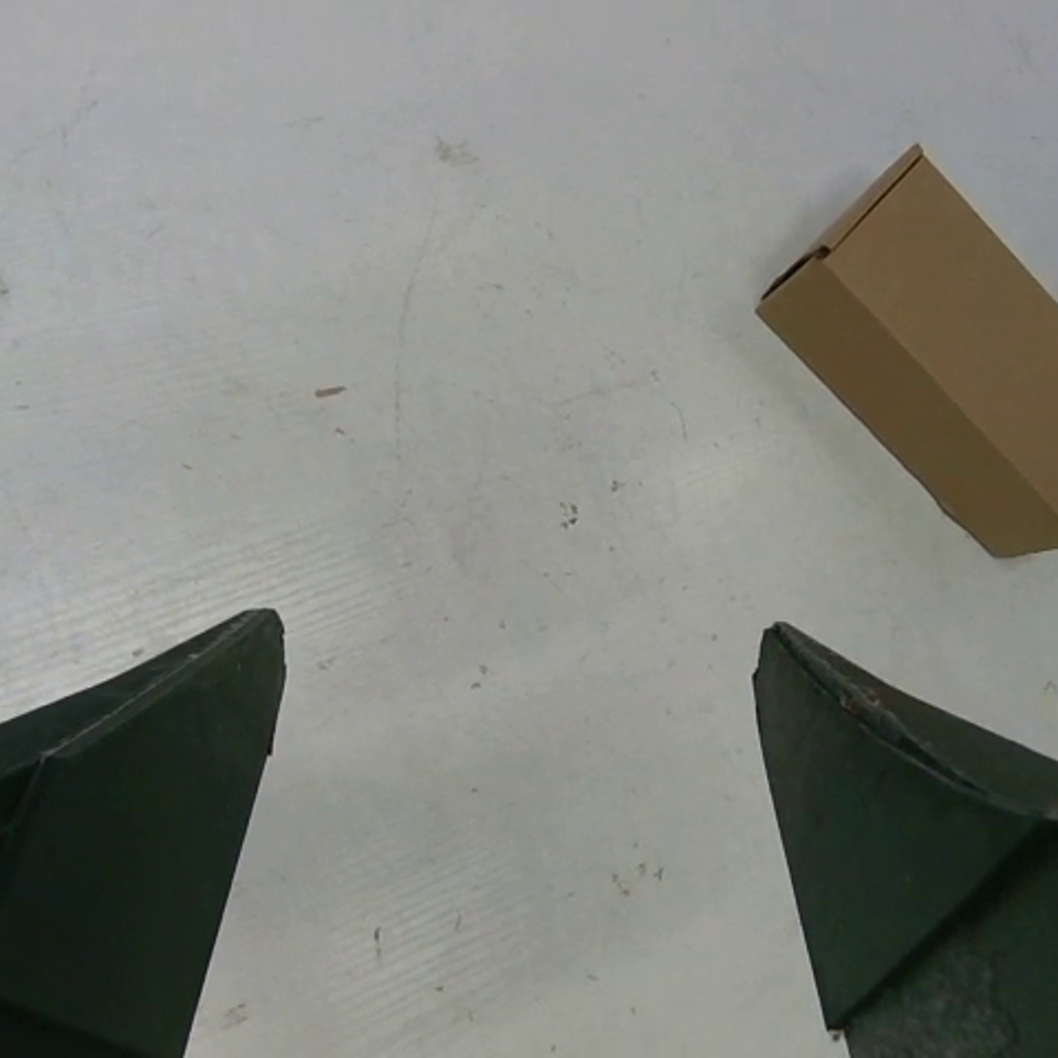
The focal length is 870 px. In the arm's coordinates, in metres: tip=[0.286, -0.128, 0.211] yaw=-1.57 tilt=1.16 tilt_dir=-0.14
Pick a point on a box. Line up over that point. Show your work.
Box: pixel (909, 307)
Spot straight below the gripper: (377, 705)
Gap right in the picture ~ 0.215 m
Gap up in the picture ~ 0.177 m
Picture right, in the arm's axes = (cos(yaw), sin(yaw)) = (cos(-1.57), sin(-1.57)) = (0.001, -1.000)
Picture up, in the arm's axes = (-sin(yaw), cos(yaw)) = (1.000, 0.001)
Move = gap right * picture right + gap up * picture up = 0.215 * (0.001, -1.000) + 0.177 * (1.000, 0.001) = (0.177, -0.215) m
Target = tip + move = (0.286, -0.128) + (0.177, -0.215) = (0.463, -0.343) m
Length of the move = sqrt(0.177**2 + (-0.215)**2) = 0.278 m
Lined up before moving (within 0.02 m)? 0.278 >= 0.02, so no
